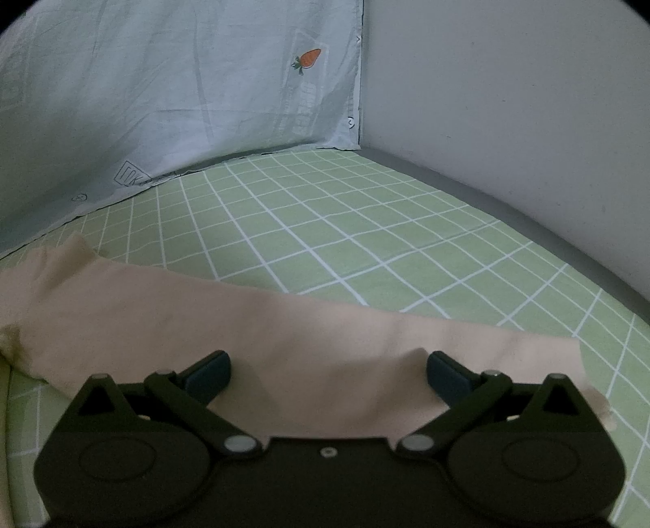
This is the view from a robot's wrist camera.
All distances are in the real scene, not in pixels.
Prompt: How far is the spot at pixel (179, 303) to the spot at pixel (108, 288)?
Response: About 9.1 centimetres.

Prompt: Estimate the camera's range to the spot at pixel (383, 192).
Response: About 34.1 centimetres.

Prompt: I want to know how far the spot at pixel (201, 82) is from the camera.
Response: About 34.5 centimetres.

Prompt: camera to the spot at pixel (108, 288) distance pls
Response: About 21.2 centimetres.

